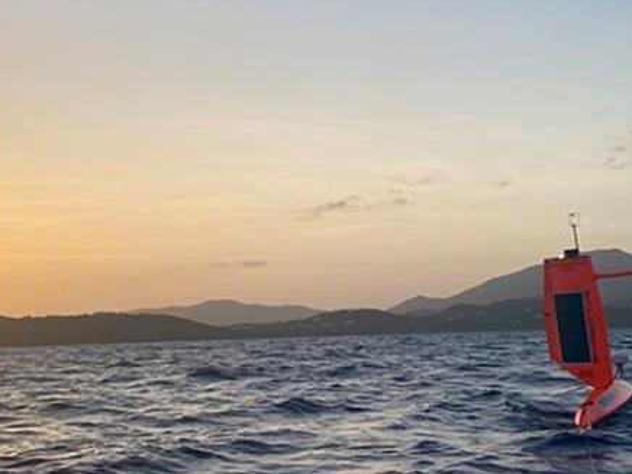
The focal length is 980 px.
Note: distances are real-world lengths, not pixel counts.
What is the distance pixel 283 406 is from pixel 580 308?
37.9ft

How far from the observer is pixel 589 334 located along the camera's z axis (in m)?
29.6

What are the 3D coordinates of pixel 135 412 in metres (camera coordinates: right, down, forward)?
(-6.44, 6.27, 34.53)

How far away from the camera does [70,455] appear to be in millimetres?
22606

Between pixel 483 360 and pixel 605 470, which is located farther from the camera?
pixel 483 360

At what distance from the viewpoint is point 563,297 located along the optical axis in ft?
96.9

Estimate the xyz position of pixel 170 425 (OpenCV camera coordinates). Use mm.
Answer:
(-4467, 5783, 29749)

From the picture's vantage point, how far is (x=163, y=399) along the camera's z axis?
135ft

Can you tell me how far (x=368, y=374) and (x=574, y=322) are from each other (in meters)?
29.3

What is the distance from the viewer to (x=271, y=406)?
3600 cm

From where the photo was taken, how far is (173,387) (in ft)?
161

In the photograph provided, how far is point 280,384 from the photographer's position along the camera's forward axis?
4935 centimetres

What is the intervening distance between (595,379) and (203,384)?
2532 cm

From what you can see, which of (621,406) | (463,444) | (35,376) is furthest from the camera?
(35,376)

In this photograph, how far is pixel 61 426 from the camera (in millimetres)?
29700

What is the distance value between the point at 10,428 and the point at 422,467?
14155 mm

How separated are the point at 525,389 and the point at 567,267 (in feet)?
47.3

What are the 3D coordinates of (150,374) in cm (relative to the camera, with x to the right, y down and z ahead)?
(-1079, 897, 6294)

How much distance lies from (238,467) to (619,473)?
7807 mm

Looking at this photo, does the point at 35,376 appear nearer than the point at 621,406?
No

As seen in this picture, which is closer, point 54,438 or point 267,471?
point 267,471

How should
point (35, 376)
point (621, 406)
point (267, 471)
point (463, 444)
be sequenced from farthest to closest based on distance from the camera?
point (35, 376)
point (621, 406)
point (463, 444)
point (267, 471)

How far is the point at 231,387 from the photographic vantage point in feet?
159
